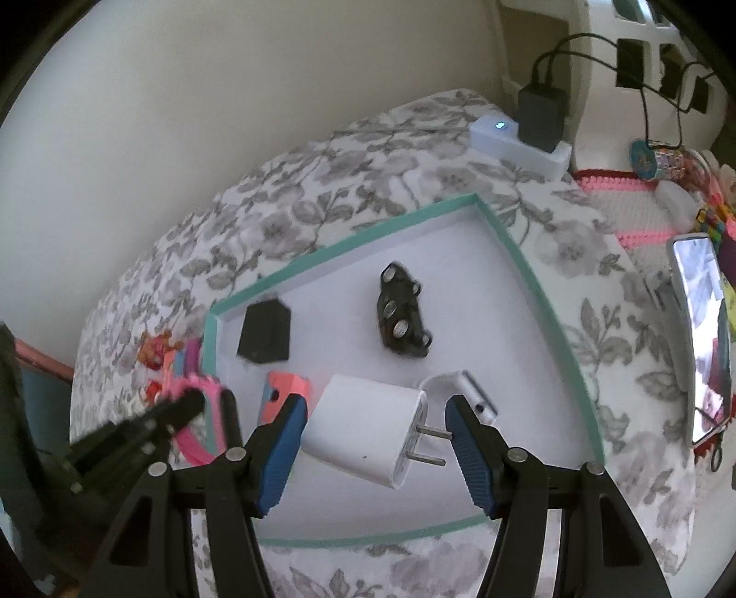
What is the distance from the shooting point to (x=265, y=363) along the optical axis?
0.249m

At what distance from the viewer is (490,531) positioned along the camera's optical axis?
143 mm

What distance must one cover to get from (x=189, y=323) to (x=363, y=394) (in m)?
0.318

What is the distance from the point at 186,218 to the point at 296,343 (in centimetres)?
43.6

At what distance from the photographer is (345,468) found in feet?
0.336

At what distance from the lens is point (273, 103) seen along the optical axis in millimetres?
344

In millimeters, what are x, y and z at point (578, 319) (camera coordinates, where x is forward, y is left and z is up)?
(176, -157, 4)

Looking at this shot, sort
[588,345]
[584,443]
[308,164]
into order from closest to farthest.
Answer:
[584,443]
[588,345]
[308,164]

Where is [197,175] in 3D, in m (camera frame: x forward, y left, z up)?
(0.415, 0.340, 0.288)

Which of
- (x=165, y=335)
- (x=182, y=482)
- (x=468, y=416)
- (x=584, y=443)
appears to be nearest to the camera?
(x=182, y=482)

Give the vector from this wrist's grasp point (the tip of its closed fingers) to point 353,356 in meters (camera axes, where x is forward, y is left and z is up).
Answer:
(0.094, 0.017, 0.011)

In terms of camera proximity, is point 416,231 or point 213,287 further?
point 213,287

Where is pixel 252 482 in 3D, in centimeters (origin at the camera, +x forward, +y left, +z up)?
(6.6, 3.4, -4.4)

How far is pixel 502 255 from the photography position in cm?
21.2

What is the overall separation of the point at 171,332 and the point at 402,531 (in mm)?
350

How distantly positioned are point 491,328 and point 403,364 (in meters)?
0.071

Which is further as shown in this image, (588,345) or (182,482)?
(588,345)

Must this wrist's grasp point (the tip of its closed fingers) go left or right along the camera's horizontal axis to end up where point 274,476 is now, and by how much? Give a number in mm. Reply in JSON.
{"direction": "left", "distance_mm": 31}

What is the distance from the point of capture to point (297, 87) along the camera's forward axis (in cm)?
32.9

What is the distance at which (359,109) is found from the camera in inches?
15.12

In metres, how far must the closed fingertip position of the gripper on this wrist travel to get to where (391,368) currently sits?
0.081

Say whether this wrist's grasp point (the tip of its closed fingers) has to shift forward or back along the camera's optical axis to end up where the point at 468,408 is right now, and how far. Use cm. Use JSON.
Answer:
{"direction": "back", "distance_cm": 3.0}

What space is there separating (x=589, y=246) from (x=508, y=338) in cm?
12.3

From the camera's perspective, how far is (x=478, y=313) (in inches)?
7.98

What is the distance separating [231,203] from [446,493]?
0.480 m

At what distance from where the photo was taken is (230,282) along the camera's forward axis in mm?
313

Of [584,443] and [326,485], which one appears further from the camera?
[326,485]
